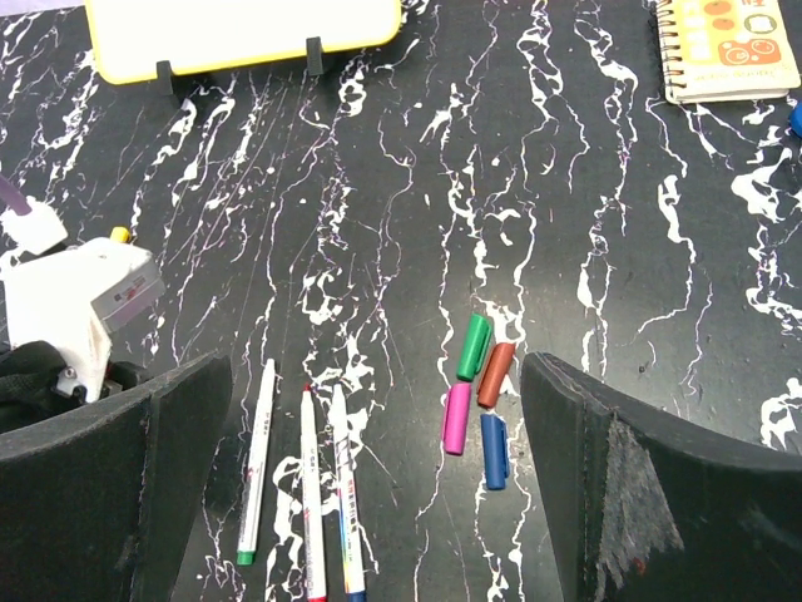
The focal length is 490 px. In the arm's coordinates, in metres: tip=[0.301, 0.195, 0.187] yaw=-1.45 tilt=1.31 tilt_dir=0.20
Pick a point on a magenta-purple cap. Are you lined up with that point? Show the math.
Magenta-purple cap: at (458, 401)
Spot straight below the gripper: (453, 442)
Error right in the picture: about 0.004 m
Error up in the picture: about 0.025 m
Picture right, in the arm's axes = (cos(yaw), sin(yaw)) = (cos(-1.45), sin(-1.45)) = (0.121, -0.993)
Picture up, in the arm's axes = (-sin(yaw), cos(yaw)) = (0.993, 0.121)
Move = error right * picture right + error up * picture up = 0.004 * (0.121, -0.993) + 0.025 * (0.993, 0.121) = (0.025, -0.001) m
Goal = tip + move = (0.301, 0.195) + (0.025, -0.001) = (0.326, 0.194) m
Distance to move = sqrt(0.025^2 + (-0.001)^2) = 0.025 m
Lined up (within 0.02 m)? 0.025 >= 0.02, so no
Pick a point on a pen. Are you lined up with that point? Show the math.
Pen: at (257, 457)
Spot straight below the gripper: (453, 442)
Error right in the picture: about -0.126 m
Error up in the picture: about -0.004 m
Picture right, in the arm's axes = (cos(yaw), sin(yaw)) = (cos(-1.45), sin(-1.45)) = (0.121, -0.993)
Picture up, in the arm's axes = (-sin(yaw), cos(yaw)) = (0.993, 0.121)
Move = error right * picture right + error up * picture up = -0.126 * (0.121, -0.993) + (-0.004) * (0.993, 0.121) = (-0.019, 0.125) m
Goal = tip + move = (0.301, 0.195) + (-0.019, 0.125) = (0.282, 0.320) m
Distance to move = sqrt((-0.019)^2 + 0.125^2) = 0.126 m
Lined up (within 0.02 m)? 0.126 >= 0.02, so no
